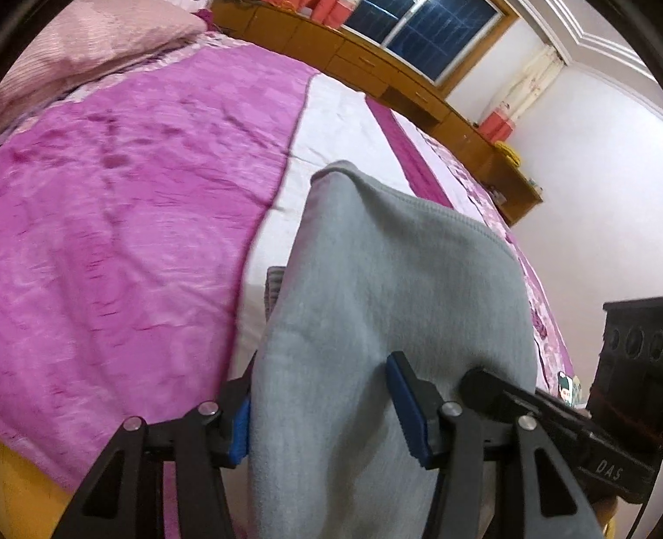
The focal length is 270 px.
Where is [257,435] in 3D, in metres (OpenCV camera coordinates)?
(-0.024, 0.053, 0.071)

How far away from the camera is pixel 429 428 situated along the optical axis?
0.068 metres

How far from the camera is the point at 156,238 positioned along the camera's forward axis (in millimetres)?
184

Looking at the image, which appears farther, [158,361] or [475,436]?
[158,361]

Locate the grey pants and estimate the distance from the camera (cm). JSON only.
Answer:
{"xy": [382, 304], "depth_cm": 12.1}

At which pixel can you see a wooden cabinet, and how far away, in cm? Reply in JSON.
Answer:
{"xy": [382, 72], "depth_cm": 177.0}

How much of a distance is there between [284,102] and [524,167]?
8.304ft

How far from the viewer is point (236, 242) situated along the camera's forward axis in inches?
9.13

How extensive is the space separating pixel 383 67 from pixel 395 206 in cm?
232.9

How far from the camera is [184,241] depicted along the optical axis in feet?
0.660

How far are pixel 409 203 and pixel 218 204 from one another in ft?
0.639

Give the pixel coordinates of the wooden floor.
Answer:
(15, 505)

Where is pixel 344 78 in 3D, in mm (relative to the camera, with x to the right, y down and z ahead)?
(114, -1595, 1820)

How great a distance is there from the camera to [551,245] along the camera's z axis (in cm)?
159.1

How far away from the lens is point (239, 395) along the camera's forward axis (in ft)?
0.263

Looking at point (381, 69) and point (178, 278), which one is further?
point (381, 69)

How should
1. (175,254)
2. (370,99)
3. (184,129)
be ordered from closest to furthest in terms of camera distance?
1. (175,254)
2. (184,129)
3. (370,99)

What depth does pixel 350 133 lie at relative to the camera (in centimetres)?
60.3

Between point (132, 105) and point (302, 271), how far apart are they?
16.57 inches

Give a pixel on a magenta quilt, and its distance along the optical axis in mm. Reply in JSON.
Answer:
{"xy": [120, 217], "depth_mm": 169}

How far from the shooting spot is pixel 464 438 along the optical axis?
58mm
